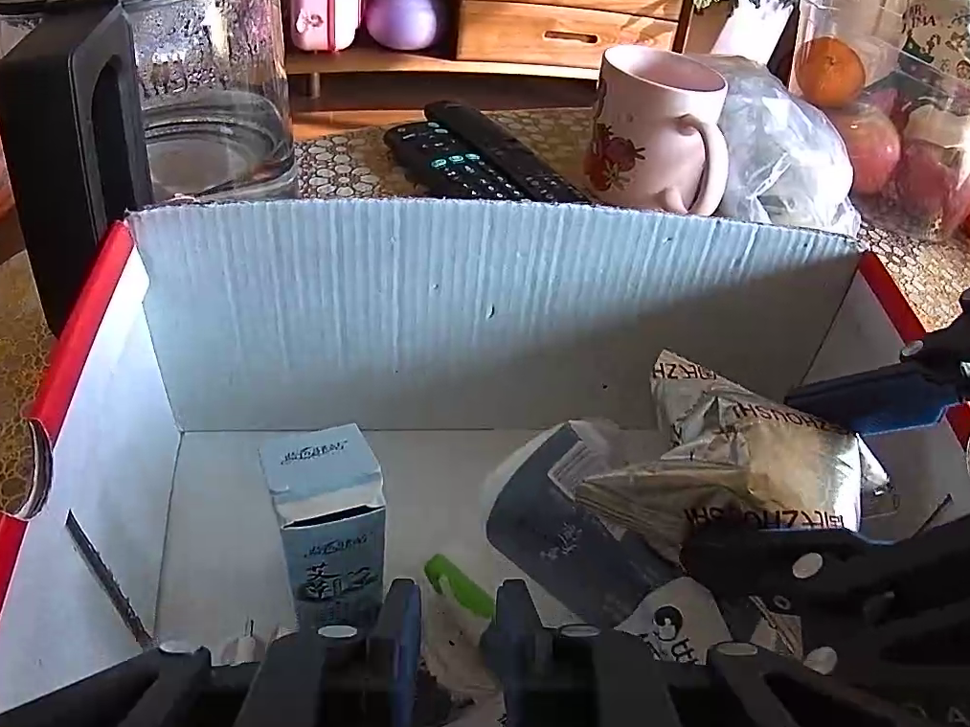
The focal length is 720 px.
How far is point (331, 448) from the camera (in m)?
0.195
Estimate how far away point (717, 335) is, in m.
0.273
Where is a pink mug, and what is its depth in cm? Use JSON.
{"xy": [658, 152], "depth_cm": 40.2}
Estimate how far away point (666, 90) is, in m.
0.374
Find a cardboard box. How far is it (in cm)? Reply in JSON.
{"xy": [323, 476], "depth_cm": 18.6}
